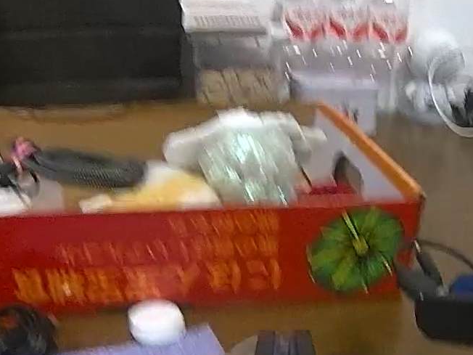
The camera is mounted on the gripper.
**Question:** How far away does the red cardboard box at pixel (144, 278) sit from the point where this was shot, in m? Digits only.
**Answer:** 0.294

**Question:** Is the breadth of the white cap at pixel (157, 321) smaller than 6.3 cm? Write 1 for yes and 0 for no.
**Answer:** 1

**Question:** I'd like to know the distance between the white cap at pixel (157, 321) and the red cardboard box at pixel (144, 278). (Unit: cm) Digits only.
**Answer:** 2.7

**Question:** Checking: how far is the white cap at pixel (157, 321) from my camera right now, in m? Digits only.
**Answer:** 0.282

